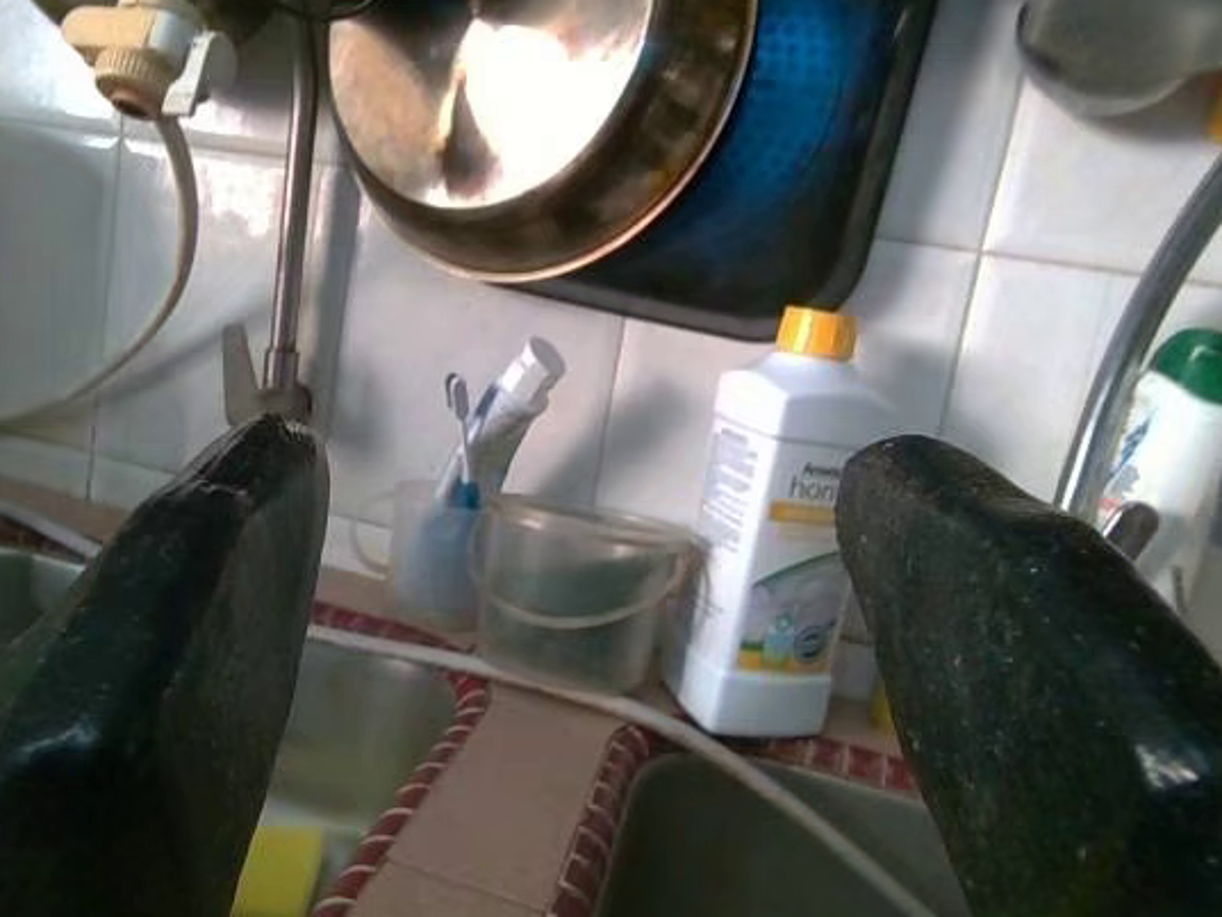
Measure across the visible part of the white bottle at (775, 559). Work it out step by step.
Physical span ≈ 22.6 cm
Opposite edges: (739, 733), (827, 312)
Apparent span = √((827 − 739)² + (733 − 312)²) = 430 px
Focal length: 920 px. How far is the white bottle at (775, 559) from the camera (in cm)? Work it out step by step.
Depth = focal length × physical span / apparent span = 920 × 22.6 / 430 = 48.4 cm
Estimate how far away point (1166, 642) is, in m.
0.061
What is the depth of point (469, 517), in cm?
55.2
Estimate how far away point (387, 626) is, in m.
0.561
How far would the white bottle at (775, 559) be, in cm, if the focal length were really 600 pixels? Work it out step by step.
Depth = focal length × physical span / apparent span = 600 × 22.6 / 430 = 31.5 cm
